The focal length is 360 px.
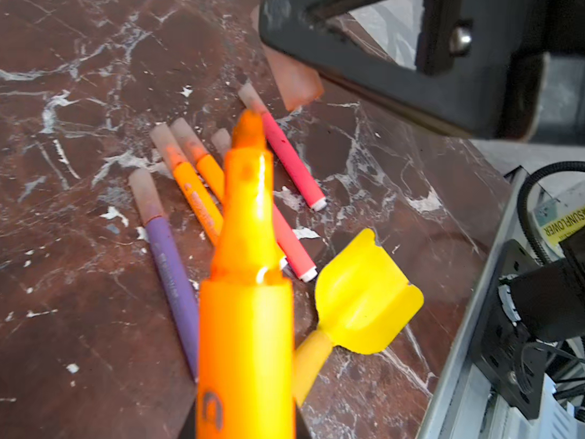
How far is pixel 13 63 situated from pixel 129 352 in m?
0.209

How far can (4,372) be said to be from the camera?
16.0 cm

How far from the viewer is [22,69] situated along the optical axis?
233 mm

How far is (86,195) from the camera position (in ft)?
0.720

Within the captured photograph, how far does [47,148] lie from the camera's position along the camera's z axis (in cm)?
21.8

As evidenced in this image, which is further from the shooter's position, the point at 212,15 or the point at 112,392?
the point at 212,15

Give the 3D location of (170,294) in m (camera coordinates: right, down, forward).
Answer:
(-0.075, 0.042, 0.214)

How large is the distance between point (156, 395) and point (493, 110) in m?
0.195

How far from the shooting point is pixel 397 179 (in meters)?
0.427

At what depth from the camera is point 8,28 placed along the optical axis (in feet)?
0.792

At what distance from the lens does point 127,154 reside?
25.0cm

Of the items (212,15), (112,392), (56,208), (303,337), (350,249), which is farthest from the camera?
(212,15)

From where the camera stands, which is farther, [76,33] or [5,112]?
[76,33]

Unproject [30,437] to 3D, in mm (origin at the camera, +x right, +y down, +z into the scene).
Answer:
(-120, 93, 156)

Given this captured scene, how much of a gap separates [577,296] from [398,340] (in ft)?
0.529

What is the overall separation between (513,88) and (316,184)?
22.3 centimetres

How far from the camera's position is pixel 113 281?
0.677 feet

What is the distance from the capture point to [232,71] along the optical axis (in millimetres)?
362

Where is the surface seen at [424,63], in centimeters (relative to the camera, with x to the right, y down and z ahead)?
(4.8, -5.4, 13.8)

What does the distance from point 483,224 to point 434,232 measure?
107mm

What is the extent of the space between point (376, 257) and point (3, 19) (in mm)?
340

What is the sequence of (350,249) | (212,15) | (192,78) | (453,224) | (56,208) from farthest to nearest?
(453,224) > (212,15) > (192,78) > (350,249) > (56,208)

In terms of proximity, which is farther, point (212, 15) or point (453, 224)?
point (453, 224)
